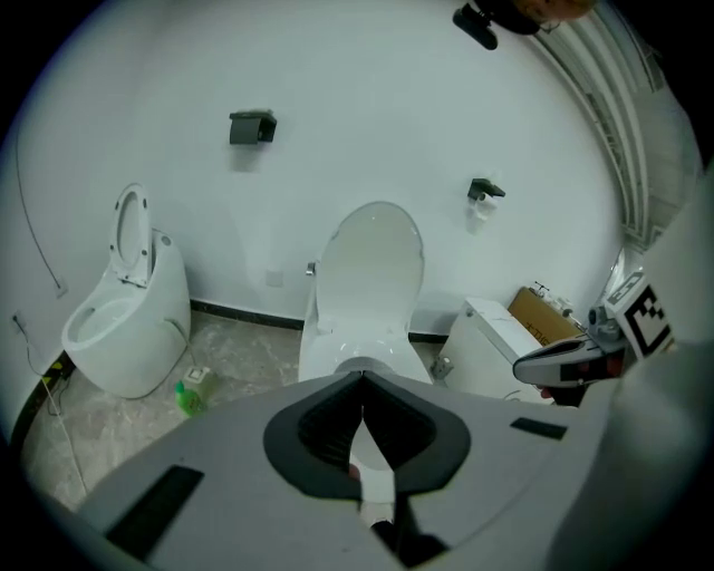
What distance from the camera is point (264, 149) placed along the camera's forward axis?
54.7 centimetres

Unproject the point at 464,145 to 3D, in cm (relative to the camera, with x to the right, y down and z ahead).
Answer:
(50.8, -68.1, 58.7)

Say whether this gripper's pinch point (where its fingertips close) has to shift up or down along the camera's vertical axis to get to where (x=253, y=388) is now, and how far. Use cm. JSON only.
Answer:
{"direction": "down", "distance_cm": 41.5}

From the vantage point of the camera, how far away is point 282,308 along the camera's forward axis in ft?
3.093

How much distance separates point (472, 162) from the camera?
2.061ft

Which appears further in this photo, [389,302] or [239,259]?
[239,259]

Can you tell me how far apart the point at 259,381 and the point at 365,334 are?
58.5 centimetres

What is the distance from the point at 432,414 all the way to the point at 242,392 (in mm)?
880

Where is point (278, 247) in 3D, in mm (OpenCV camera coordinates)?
(-394, -195, 768)

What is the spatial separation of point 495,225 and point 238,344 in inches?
64.25

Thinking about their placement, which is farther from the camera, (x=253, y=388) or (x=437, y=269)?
(x=437, y=269)

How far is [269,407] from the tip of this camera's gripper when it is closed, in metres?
0.068

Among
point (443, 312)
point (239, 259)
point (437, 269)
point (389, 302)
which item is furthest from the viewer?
point (443, 312)

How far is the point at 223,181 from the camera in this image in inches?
22.78

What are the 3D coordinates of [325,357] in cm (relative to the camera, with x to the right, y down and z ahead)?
(-9.1, 19.2, 43.1)

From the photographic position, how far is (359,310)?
55.6cm

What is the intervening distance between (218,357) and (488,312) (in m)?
1.447

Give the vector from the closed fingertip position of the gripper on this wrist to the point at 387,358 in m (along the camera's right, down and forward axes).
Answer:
(0.081, 0.170, 0.385)

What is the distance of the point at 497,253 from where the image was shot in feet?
2.893

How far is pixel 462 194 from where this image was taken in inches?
27.90

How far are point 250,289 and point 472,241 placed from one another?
1.291 m

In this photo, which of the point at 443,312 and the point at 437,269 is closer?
the point at 437,269

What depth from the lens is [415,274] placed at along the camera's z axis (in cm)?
54.6

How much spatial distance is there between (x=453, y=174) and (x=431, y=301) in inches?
28.58

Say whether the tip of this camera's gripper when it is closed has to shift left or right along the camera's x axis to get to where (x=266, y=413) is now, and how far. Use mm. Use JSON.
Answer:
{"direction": "left", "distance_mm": 49}

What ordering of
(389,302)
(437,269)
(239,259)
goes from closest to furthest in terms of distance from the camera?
(389,302) < (239,259) < (437,269)

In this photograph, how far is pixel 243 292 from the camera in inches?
34.28
